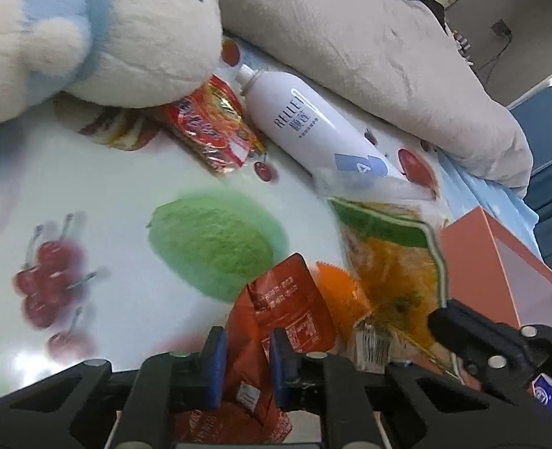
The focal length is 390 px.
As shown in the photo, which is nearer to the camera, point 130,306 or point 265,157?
point 130,306

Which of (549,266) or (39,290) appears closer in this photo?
(39,290)

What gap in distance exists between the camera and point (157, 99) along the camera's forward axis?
9.22 inches

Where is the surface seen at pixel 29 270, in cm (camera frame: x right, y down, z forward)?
(-12.7, 2.3, 17.1)

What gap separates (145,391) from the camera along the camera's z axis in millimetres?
78

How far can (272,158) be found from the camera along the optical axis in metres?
0.338

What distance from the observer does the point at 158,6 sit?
0.638ft

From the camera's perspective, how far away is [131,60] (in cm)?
19.7

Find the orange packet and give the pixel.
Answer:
[281, 320]

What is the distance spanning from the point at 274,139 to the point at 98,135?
153mm

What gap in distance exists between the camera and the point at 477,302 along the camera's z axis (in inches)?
10.37

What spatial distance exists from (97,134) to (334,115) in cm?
19.6

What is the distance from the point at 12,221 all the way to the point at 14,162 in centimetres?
4.0

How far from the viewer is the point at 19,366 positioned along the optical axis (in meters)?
0.144

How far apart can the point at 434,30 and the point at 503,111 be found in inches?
8.80

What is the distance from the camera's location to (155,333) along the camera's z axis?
200 mm

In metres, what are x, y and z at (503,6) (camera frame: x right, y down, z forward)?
(1.254, -1.197, 1.593)

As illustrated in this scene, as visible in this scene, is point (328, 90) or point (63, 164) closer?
point (63, 164)
